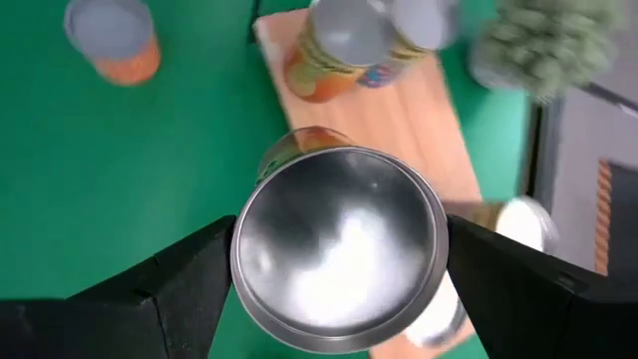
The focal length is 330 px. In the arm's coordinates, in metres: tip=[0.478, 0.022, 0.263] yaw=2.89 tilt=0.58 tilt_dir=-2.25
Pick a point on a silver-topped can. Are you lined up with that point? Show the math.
Silver-topped can: pixel (339, 248)
Spot straight below the gripper: (347, 233)
Offset right in the image ≈ -0.004 m
Offset up in the image ≈ -0.004 m
Image right, in the arm's axes = (cos(yaw), sin(yaw)) = (cos(2.89), sin(2.89)) = (-0.969, 0.249)
Image up, in the arm's axes = (-sin(yaw), cos(yaw)) = (-0.249, -0.969)
Move = offset right · image right + offset up · image up = -0.004 · (-0.969, 0.249) + (-0.004) · (-0.249, -0.969) = (0.005, 0.003) m
Goal = tip + move = (0.478, 0.022) + (0.005, 0.003) = (0.483, 0.025) m
Distance to move = √(0.005² + 0.003²) = 0.006 m
Lined up (within 0.02 m)? 0.006 < 0.02, so yes
